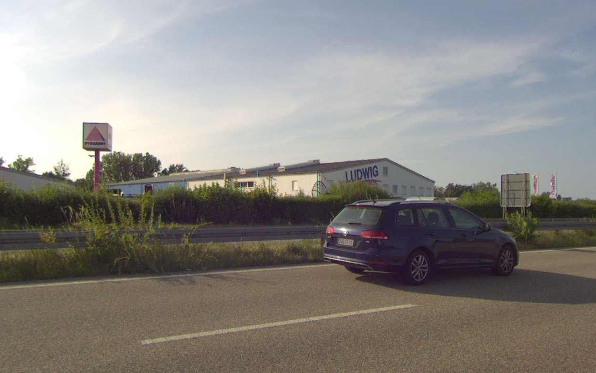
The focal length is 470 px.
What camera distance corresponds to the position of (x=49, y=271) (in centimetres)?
787

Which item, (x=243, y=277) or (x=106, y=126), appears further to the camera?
(x=106, y=126)

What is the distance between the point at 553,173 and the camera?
7541 centimetres

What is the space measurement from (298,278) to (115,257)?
3629 mm

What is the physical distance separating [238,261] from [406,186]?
69.4 metres

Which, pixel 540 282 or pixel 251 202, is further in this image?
pixel 251 202

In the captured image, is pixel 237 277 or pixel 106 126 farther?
pixel 106 126

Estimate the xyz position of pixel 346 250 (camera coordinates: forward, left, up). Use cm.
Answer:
(766, -76, -98)

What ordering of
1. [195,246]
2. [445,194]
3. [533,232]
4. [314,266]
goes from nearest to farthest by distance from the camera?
[314,266], [195,246], [533,232], [445,194]

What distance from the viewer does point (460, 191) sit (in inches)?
1993

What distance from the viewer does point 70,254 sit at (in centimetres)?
895

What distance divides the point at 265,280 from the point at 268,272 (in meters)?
0.74

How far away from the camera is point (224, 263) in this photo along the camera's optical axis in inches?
389

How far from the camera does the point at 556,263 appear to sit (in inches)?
469

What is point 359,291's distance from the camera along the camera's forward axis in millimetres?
7635

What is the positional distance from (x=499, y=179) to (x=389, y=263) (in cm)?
3567

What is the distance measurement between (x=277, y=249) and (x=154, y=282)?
212cm

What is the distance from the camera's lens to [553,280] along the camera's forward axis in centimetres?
933

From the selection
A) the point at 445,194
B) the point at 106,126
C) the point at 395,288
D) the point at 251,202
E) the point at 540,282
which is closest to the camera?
the point at 395,288

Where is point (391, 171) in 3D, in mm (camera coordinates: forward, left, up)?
(73613, -13874, 2167)

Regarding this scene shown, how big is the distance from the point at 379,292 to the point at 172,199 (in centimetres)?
2428

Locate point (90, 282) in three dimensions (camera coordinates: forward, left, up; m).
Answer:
(7.39, 3.39, -1.51)

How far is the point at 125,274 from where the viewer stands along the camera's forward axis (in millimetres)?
8204
